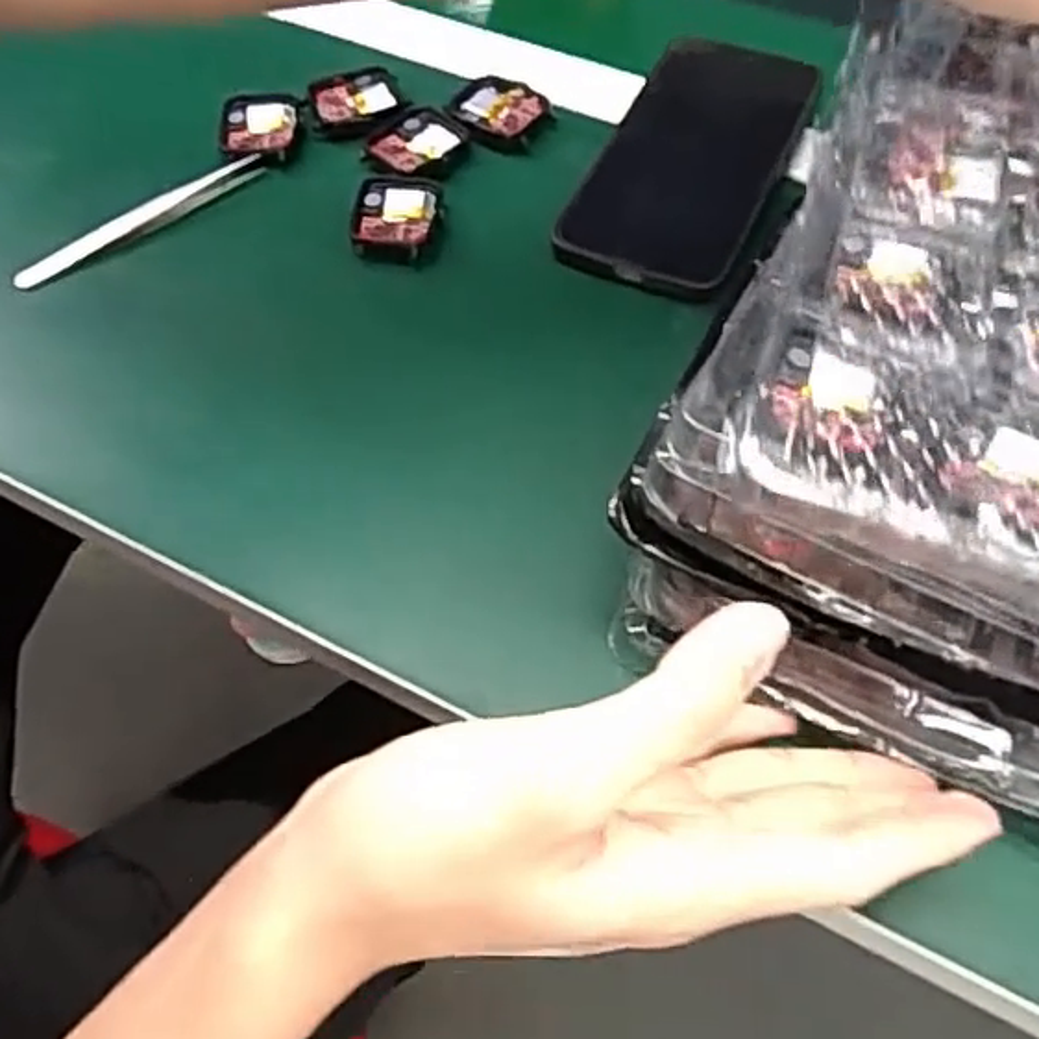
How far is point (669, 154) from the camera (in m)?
0.462
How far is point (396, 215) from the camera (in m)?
0.458
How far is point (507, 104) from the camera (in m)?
0.504
